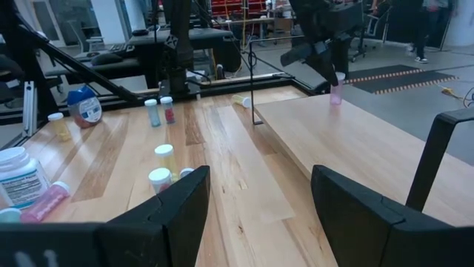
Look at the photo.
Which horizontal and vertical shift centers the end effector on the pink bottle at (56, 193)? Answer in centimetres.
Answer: Left 28.6 cm, then down 15.1 cm.
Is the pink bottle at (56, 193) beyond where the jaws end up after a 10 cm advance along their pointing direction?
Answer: Yes.
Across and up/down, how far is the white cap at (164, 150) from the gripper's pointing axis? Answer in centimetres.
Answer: Left 12.2 cm, then down 8.9 cm.
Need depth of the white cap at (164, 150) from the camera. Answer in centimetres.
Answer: 34.9 cm.
